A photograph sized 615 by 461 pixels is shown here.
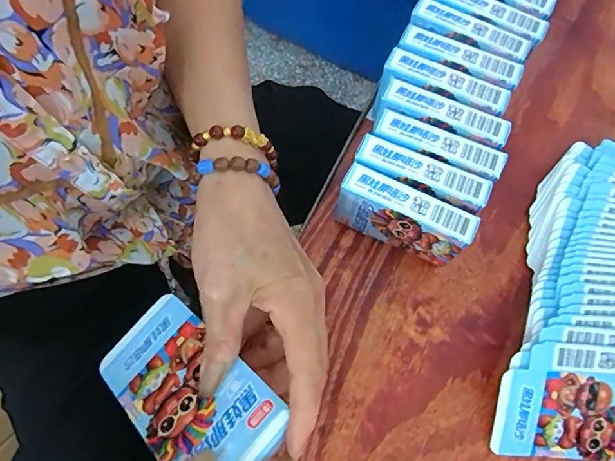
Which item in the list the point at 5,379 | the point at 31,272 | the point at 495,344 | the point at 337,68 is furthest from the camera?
the point at 337,68

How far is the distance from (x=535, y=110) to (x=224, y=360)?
34.1 cm

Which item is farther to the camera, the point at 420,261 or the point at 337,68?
the point at 337,68

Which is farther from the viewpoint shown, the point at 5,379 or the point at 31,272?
the point at 5,379

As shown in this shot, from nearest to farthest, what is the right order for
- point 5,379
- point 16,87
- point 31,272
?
point 16,87 < point 31,272 < point 5,379

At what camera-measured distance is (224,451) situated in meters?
0.214

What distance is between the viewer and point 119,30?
0.747ft

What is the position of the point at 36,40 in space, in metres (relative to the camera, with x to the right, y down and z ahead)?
(-0.117, -0.082, 0.186)

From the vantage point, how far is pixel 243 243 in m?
0.230

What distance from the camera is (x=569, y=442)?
286mm

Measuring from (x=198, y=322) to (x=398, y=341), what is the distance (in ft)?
0.476

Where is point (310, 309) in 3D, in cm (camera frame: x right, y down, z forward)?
(0.2, 4.1, 22.0)

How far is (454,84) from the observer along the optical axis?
1.003ft

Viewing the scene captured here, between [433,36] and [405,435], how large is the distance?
29.1 centimetres

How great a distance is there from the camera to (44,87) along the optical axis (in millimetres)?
201

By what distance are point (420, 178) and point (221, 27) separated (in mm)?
165

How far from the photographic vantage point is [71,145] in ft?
0.748

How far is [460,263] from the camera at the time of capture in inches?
13.13

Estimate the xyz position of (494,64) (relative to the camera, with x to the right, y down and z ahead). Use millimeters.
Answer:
(139, -124, 311)

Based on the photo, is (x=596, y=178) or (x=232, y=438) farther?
(x=596, y=178)

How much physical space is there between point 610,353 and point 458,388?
101 millimetres

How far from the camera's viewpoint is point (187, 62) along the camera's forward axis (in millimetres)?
269

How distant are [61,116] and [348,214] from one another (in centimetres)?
18.6
